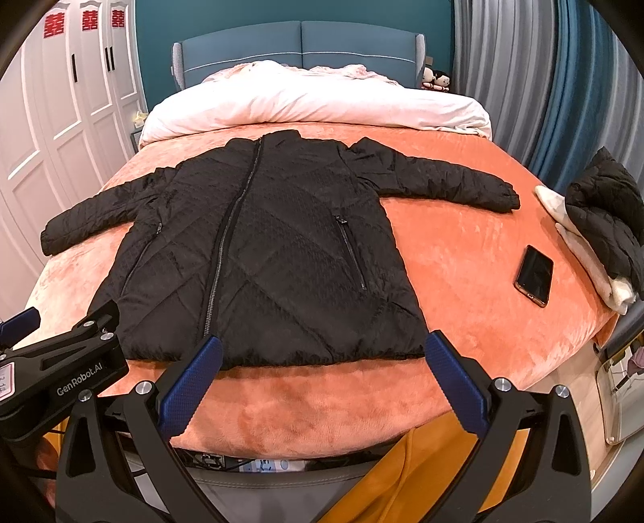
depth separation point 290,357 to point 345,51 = 108.7 cm
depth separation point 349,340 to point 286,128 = 62.4 cm
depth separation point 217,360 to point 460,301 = 22.5 cm
